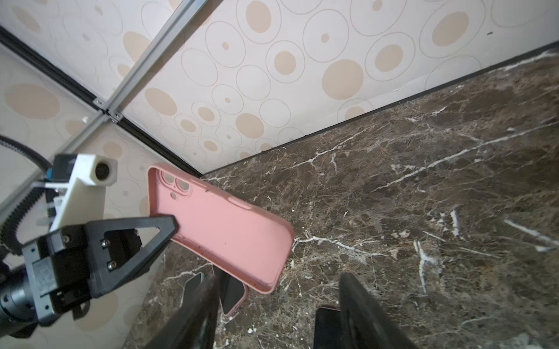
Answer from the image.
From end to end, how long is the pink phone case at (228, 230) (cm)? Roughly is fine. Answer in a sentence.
Lengthwise, the pink phone case at (228, 230) comes in at around 15 centimeters.
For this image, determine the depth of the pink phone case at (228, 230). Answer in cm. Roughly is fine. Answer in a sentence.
The camera sees the pink phone case at (228, 230) at a depth of 18 centimeters.
